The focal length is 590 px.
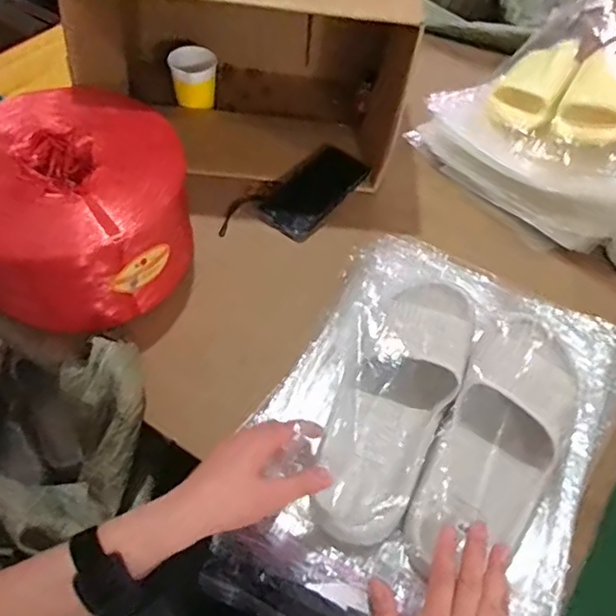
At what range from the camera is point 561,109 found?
33.36 inches

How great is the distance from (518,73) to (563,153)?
0.598ft

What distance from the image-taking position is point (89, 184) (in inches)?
24.46

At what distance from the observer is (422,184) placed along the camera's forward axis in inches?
33.27

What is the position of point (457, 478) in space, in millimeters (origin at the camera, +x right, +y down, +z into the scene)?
(138, 157, 542)

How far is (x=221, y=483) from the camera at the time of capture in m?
0.470

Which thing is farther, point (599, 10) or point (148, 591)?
point (599, 10)

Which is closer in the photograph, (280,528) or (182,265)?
(280,528)

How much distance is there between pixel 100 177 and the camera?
630 mm

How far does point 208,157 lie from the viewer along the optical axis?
0.840 metres

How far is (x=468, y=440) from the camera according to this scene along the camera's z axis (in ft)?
1.816

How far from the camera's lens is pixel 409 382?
1.816ft

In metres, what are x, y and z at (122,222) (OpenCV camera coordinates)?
(-0.185, -0.085, 0.586)

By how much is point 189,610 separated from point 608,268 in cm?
65.2

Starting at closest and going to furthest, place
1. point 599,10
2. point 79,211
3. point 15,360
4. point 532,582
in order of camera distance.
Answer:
point 532,582 → point 79,211 → point 15,360 → point 599,10

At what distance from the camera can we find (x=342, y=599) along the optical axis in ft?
1.639

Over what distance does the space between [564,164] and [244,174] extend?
44.0 cm

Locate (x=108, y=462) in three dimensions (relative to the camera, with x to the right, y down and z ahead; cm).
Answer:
(-19.4, 15.0, 57.1)

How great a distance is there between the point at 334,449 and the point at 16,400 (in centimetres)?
38.8

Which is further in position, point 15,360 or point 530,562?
point 15,360

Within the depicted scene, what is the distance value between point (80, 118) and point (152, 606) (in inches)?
21.18

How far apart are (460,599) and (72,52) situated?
724 mm

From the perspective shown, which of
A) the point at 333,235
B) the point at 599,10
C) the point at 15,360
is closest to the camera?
the point at 15,360
